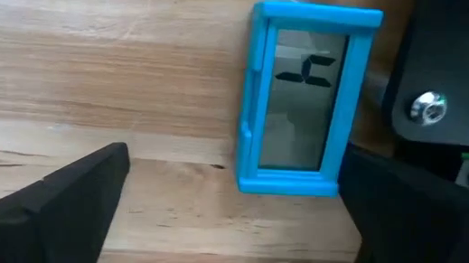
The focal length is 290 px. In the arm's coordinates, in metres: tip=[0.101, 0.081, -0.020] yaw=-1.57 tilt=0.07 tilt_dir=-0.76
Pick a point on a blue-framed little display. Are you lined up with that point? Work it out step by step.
Blue-framed little display: at (353, 23)
Where the gripper would land: (233, 150)
Offset right in the picture ≈ 0.033 m
Offset up in the picture ≈ 0.047 m
Picture right, in the arm's axes = (cos(yaw), sin(yaw)) = (cos(-1.57), sin(-1.57)) = (0.001, -1.000)
Picture up, in the arm's axes = (-sin(yaw), cos(yaw)) = (1.000, 0.001)
Move = offset right × picture right + offset up × picture up = 0.033 × (0.001, -1.000) + 0.047 × (1.000, 0.001) = (0.047, -0.033) m
Goal = tip + move = (0.101, 0.081) + (0.047, -0.033) = (0.148, 0.048) m
Length of the move = √(0.047² + (-0.033)²) = 0.057 m
Lined up (within 0.02 m)? 0.057 ≥ 0.02, so no
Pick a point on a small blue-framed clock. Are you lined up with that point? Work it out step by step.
Small blue-framed clock: at (311, 38)
Where the gripper would land: (233, 150)
Offset right in the picture ≈ 0.022 m
Offset up in the picture ≈ 0.042 m
Picture right, in the arm's axes = (cos(yaw), sin(yaw)) = (cos(-1.57), sin(-1.57)) = (0.001, -1.000)
Picture up, in the arm's axes = (-sin(yaw), cos(yaw)) = (1.000, 0.001)
Move = offset right × picture right + offset up × picture up = 0.022 × (0.001, -1.000) + 0.042 × (1.000, 0.001) = (0.042, -0.022) m
Goal = tip + move = (0.101, 0.081) + (0.042, -0.022) = (0.143, 0.059) m
Length of the move = √(0.042² + (-0.022)²) = 0.047 m
Lined up (within 0.02 m)? 0.047 ≥ 0.02, so no
